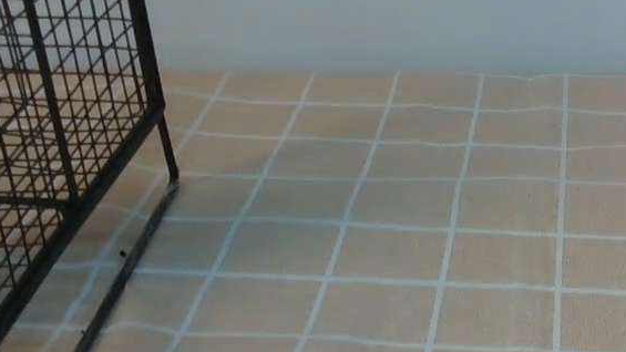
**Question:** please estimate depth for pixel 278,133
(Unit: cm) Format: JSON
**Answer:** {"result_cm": 54.1}

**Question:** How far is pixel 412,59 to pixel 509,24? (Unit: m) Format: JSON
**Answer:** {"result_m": 0.061}

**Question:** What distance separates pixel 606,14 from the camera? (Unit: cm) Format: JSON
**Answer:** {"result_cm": 56.3}

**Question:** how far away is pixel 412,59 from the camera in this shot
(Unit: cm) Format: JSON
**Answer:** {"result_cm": 60.1}

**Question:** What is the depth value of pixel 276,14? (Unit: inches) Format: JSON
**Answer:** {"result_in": 23.7}

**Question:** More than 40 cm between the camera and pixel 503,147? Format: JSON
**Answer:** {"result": true}

